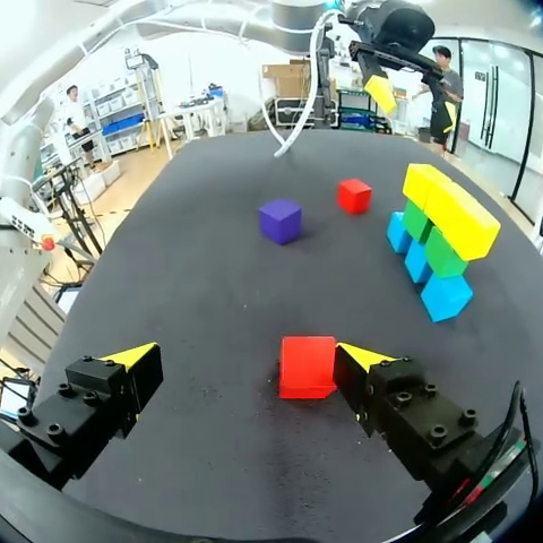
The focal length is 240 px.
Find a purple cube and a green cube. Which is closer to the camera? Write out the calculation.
Purple cube: at (279, 215), depth ≈ 21.6 cm
Green cube: at (441, 255), depth ≈ 13.9 cm
Comparison: 13.9 < 21.6
Answer: green cube
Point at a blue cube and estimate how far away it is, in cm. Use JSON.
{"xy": [446, 296], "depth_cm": 13.6}
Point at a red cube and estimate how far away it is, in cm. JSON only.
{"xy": [353, 192], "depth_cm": 24.3}
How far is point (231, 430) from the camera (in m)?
0.116
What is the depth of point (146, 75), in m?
2.713
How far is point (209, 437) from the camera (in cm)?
11.3
